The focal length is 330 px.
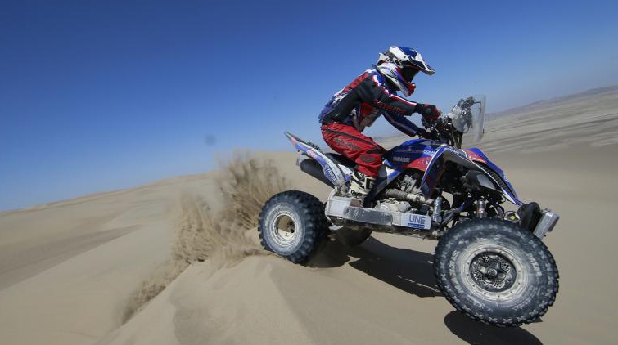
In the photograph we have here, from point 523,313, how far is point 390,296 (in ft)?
3.95

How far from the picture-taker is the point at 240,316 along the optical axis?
263cm

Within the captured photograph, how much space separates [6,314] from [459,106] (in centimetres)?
770

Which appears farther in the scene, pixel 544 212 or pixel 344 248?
pixel 344 248

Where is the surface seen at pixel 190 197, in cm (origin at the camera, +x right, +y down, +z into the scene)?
(-202, 43, 550)

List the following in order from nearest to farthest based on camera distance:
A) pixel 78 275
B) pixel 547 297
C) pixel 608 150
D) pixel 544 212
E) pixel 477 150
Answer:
pixel 547 297 → pixel 544 212 → pixel 477 150 → pixel 78 275 → pixel 608 150

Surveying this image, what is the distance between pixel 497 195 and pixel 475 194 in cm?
19

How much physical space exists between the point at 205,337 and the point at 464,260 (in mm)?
2070

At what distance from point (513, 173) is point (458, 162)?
10.6 metres

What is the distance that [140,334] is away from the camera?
2.93 m

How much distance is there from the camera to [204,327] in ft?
8.50

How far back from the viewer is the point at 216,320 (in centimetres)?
270

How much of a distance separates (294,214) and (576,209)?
6.71 meters

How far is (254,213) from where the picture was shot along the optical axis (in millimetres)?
5575

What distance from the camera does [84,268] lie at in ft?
24.1

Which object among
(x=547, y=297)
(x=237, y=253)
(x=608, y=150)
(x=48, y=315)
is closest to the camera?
(x=547, y=297)

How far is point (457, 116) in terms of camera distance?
3.47 m

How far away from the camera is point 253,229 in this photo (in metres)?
5.36

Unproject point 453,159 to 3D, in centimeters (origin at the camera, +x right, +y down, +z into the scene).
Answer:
(140, -12, 322)

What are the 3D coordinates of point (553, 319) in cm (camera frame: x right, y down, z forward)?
(246, 148, 332)

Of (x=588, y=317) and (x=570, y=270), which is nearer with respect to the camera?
(x=588, y=317)

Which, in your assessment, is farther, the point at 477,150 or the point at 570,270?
the point at 570,270

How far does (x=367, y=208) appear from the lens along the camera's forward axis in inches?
142
